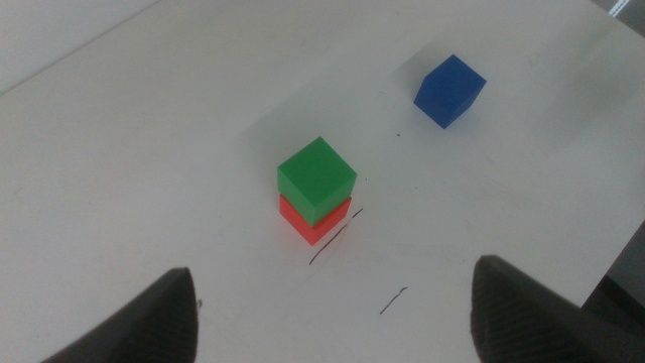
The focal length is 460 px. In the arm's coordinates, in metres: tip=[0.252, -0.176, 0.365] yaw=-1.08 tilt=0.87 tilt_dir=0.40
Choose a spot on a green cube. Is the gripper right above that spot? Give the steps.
Green cube: pixel (316, 176)
Spot straight below the gripper: below the picture
Offset right in the picture ~ 0.011 m
Offset up in the picture ~ 0.155 m
Picture right, in the arm's axes = (cos(yaw), sin(yaw)) = (cos(-1.08), sin(-1.08)) = (0.471, -0.882)
Picture up, in the arm's axes = (-sin(yaw), cos(yaw)) = (0.882, 0.471)
Move = offset right * picture right + offset up * picture up = 0.011 * (0.471, -0.882) + 0.155 * (0.882, 0.471) = (0.142, 0.063) m
New position = tip + move = (0.252, -0.176) + (0.142, 0.063) = (0.394, -0.113) m
Length of the move = sqrt(0.142**2 + 0.063**2) = 0.155 m
Lined up (within 0.02 m)? 0.155 >= 0.02, so no
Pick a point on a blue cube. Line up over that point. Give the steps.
Blue cube: pixel (454, 84)
Spot straight below the gripper: below the picture
Offset right in the picture ~ 0.175 m
Offset up in the picture ~ 0.312 m
Picture right, in the arm's axes = (cos(yaw), sin(yaw)) = (cos(-1.08), sin(-1.08)) = (0.471, -0.882)
Picture up, in the arm's axes = (-sin(yaw), cos(yaw)) = (0.882, 0.471)
Move = offset right * picture right + offset up * picture up = 0.175 * (0.471, -0.882) + 0.312 * (0.882, 0.471) = (0.358, -0.007) m
New position = tip + move = (0.252, -0.176) + (0.358, -0.007) = (0.610, -0.183) m
Length of the move = sqrt(0.358**2 + (-0.007)**2) = 0.358 m
Lined up to begin with (within 0.02 m)? 0.358 >= 0.02, so no
